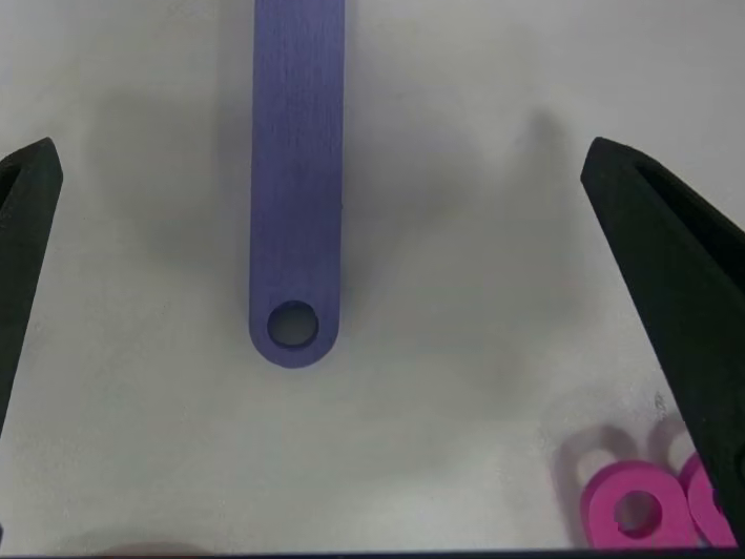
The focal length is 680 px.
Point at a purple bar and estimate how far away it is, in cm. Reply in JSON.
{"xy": [297, 142], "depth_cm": 13.3}
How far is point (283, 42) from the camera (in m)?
0.133
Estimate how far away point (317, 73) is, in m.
0.133
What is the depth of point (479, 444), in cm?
14.0
